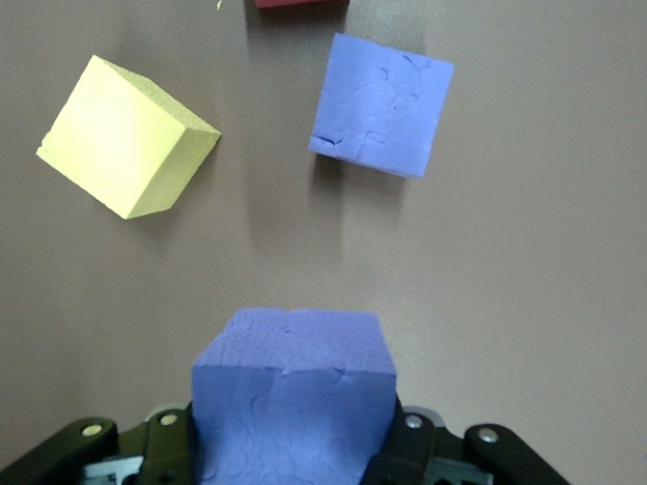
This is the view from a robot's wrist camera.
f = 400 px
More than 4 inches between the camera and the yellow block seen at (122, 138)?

Yes.

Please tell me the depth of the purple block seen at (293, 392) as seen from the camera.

The distance between the camera and the purple block seen at (293, 392) comes out to 4.3 inches.

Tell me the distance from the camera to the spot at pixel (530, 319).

In camera coordinates, the spot at pixel (530, 319) has a depth of 11.0 inches.

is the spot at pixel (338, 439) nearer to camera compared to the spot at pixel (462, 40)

Yes.

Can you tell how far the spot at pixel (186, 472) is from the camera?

Looking through the camera, the spot at pixel (186, 472) is about 3.4 inches away.

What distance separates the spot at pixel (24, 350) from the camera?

The camera is separated from the spot at pixel (24, 350) by 12.0 inches.

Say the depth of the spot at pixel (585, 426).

The camera is separated from the spot at pixel (585, 426) by 11.5 inches.

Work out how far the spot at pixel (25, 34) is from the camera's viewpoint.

The spot at pixel (25, 34) is at a depth of 10.4 inches.

